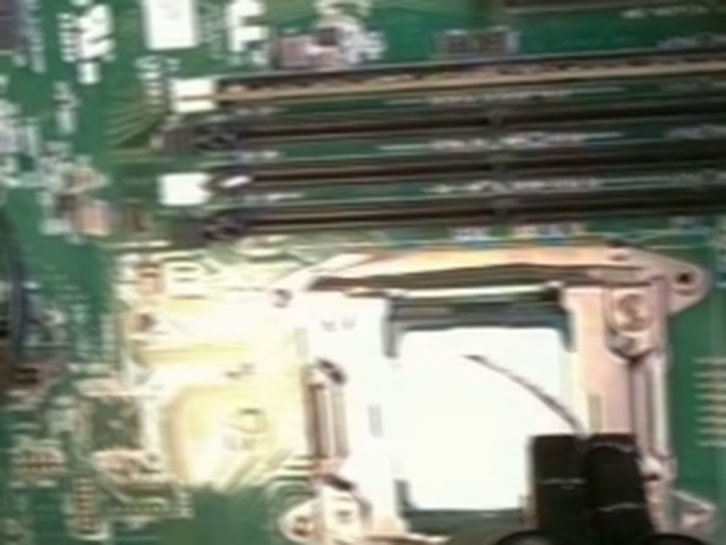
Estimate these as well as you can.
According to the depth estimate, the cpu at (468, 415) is 24.4cm from the camera.
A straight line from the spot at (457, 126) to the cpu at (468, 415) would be 6.6cm long.
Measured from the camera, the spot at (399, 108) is 23.8cm away.
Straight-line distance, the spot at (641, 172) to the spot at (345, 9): 7.7cm.
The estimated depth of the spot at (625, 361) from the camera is 23.5cm.
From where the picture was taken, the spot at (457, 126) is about 23.3cm away.
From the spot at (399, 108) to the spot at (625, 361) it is 7.7cm.
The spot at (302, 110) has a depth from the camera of 24.4cm.
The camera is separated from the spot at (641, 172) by 22.9cm.
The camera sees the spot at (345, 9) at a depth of 23.8cm.
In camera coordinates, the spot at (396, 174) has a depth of 23.9cm.
